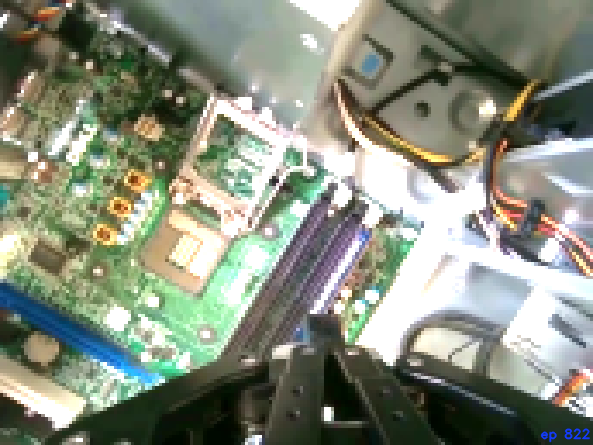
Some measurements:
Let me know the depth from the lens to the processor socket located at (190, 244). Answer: 0.221 meters
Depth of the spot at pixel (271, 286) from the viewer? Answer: 0.220 meters
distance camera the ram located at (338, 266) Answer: 0.219 meters
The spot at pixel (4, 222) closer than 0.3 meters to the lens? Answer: yes
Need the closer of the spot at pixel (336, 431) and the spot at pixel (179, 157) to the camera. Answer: the spot at pixel (336, 431)
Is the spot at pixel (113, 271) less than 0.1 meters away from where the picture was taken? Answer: no
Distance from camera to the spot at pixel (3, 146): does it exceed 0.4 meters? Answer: no
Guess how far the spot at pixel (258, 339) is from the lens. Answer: 0.222 meters
